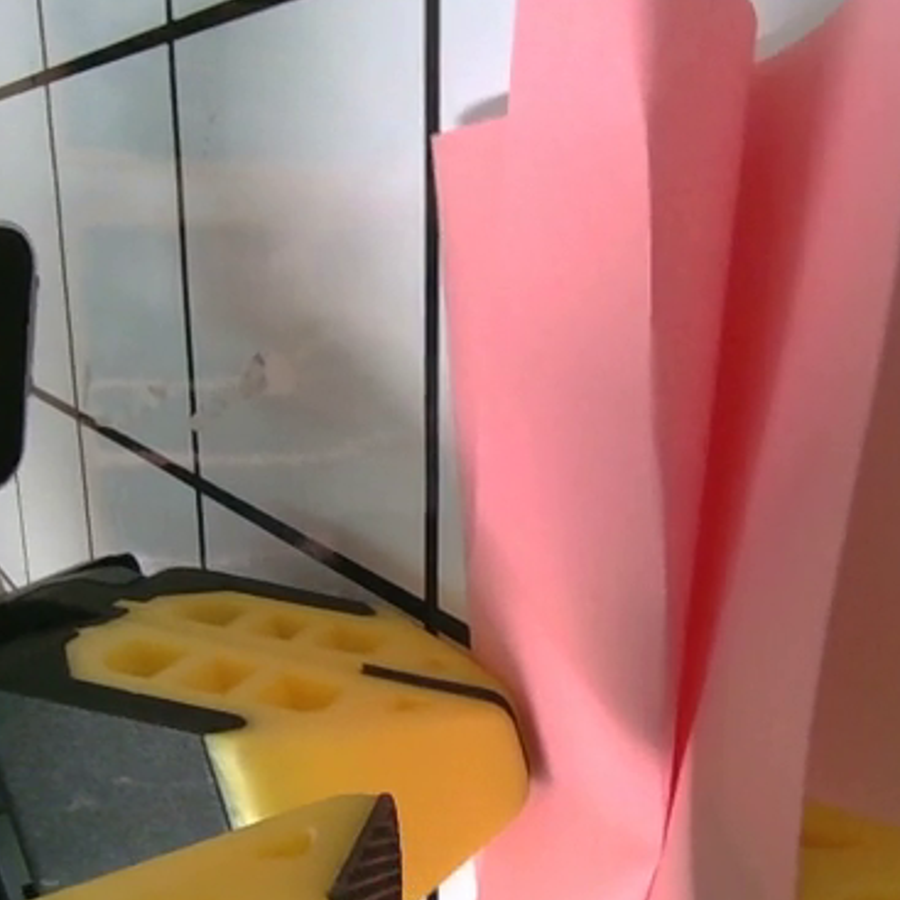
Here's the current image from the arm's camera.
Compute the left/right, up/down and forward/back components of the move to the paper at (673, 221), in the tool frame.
1.1 centimetres right / 5.4 centimetres up / 2.3 centimetres forward
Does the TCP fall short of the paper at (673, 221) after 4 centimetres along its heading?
no
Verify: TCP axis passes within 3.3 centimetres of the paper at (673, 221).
no
